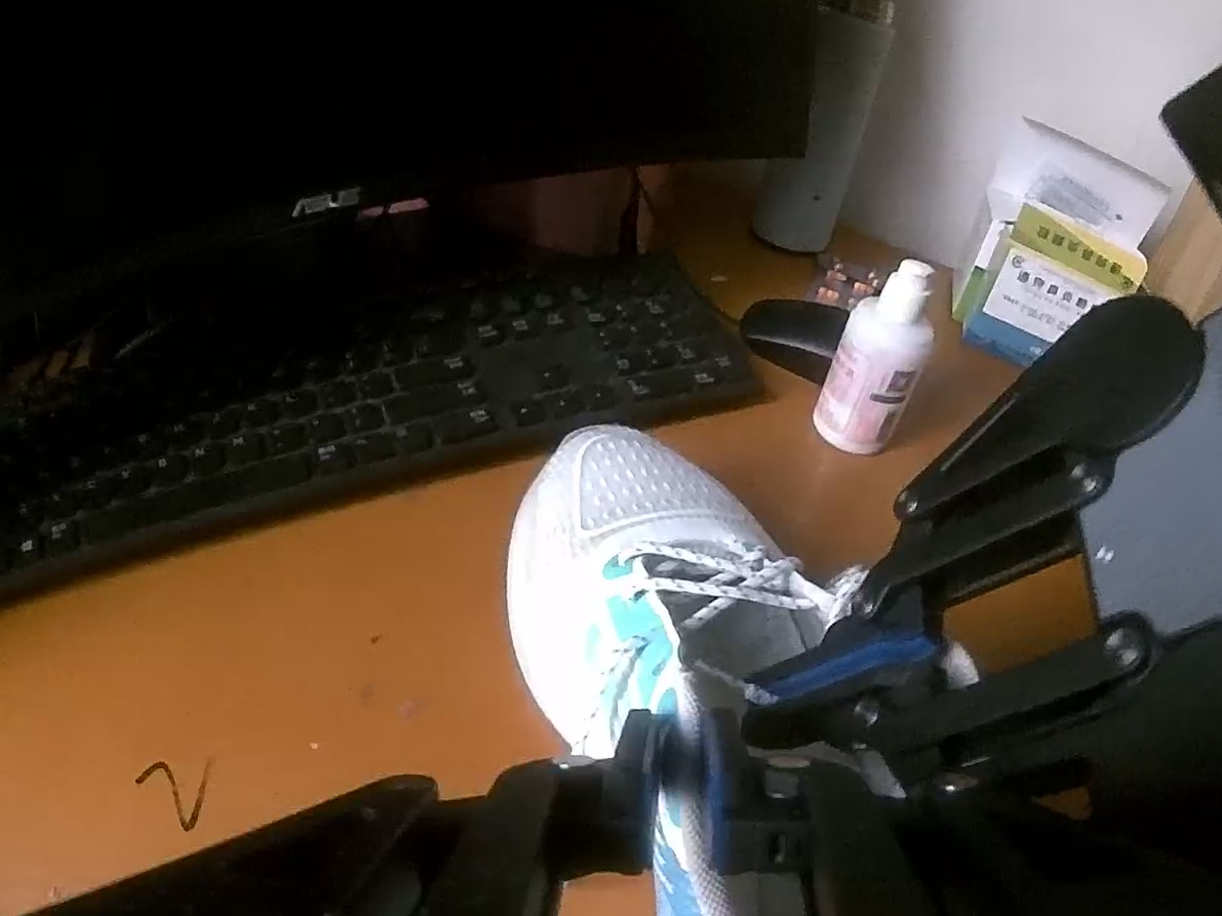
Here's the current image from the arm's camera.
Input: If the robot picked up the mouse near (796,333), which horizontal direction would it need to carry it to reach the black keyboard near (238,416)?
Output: left
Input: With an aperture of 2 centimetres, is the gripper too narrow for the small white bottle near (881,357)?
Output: yes
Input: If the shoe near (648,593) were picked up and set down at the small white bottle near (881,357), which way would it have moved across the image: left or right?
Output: right
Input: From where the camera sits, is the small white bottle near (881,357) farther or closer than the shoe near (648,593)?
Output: farther
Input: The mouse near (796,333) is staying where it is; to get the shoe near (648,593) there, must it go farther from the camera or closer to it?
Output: farther
